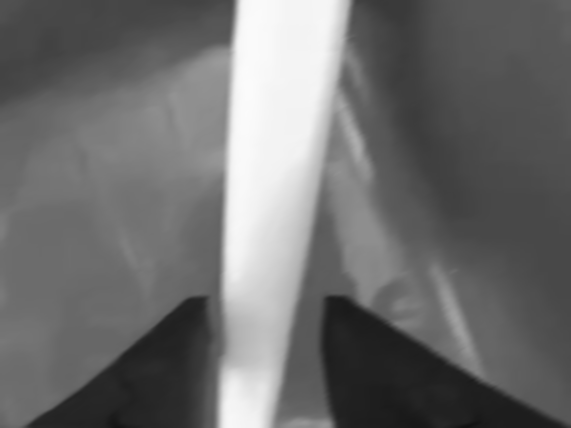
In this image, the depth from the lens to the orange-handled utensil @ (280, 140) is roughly nine centimetres.
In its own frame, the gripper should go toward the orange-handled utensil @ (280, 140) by zero centimetres to the right and four centimetres up.
